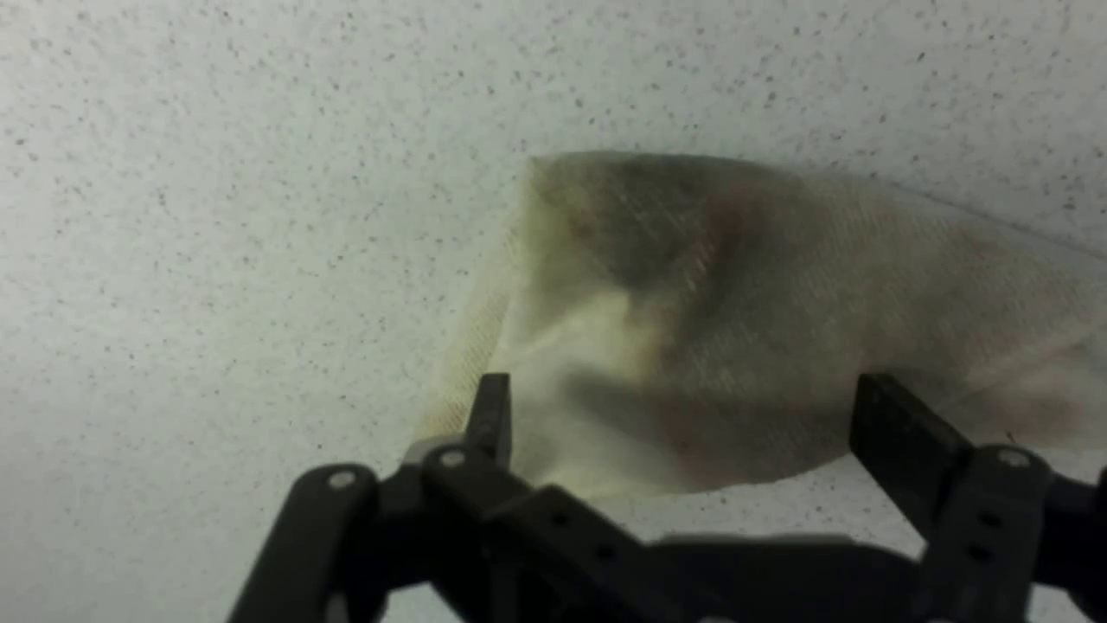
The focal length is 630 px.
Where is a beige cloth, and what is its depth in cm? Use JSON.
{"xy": [701, 284], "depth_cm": 18.2}
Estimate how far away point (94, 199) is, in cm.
22.6
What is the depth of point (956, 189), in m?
0.184
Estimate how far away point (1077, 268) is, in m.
0.168
